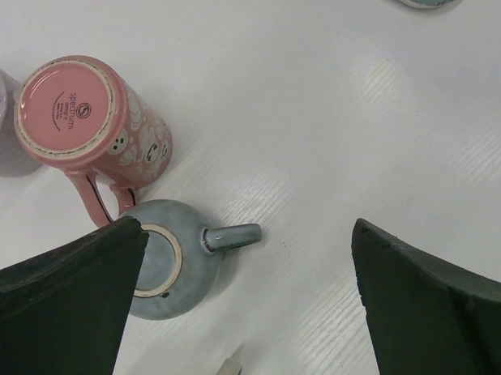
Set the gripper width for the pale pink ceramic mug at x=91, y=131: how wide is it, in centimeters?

Just about 7.8 centimeters.

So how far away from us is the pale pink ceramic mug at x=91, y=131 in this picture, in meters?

0.248 meters or so.

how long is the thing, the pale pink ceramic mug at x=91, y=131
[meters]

Roughly 0.128 meters.

